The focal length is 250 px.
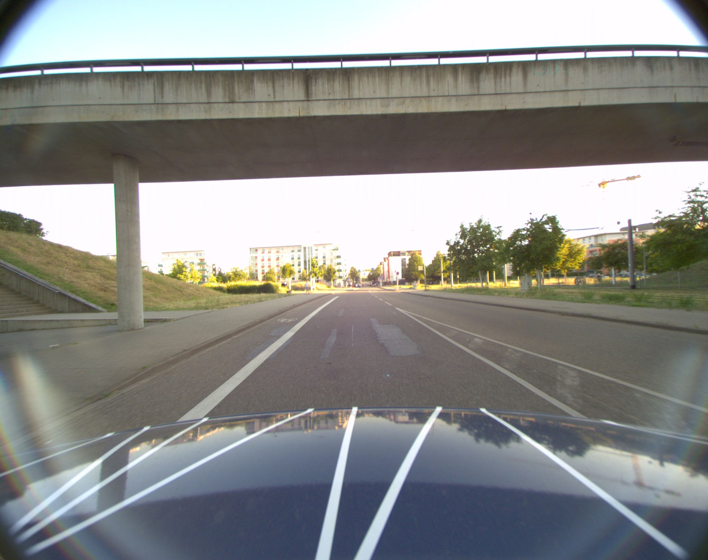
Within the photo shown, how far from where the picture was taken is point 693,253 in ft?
69.4

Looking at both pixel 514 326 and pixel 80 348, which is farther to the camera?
pixel 514 326

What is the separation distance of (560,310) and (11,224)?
33.9 m

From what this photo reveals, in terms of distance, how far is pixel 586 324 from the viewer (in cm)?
846

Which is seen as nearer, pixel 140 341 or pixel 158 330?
pixel 140 341

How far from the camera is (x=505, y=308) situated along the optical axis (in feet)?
44.4

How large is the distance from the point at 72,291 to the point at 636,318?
25.6 metres

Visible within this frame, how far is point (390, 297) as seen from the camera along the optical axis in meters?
25.0

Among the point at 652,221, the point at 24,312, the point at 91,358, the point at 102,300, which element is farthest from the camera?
the point at 652,221

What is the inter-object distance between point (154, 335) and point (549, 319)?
13.8 m

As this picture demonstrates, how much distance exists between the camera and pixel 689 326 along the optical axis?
739 centimetres

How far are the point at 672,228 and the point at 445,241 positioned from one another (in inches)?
713

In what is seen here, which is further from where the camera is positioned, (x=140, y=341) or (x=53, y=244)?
(x=53, y=244)

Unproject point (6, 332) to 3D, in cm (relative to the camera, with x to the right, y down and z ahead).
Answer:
(-1322, 187, 942)

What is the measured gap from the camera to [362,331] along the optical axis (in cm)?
796

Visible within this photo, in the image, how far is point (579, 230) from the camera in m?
22.1

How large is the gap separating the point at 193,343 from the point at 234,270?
68.6 m

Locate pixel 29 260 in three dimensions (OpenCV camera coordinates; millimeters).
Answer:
(-19239, -1317, 14688)

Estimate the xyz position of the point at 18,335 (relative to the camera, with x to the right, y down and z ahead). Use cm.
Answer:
(-1257, 194, 927)

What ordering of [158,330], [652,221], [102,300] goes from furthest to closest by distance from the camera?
1. [652,221]
2. [102,300]
3. [158,330]

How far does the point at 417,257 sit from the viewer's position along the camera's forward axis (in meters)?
68.3

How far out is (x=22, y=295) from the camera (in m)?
12.5

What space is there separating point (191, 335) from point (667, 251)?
3431 centimetres
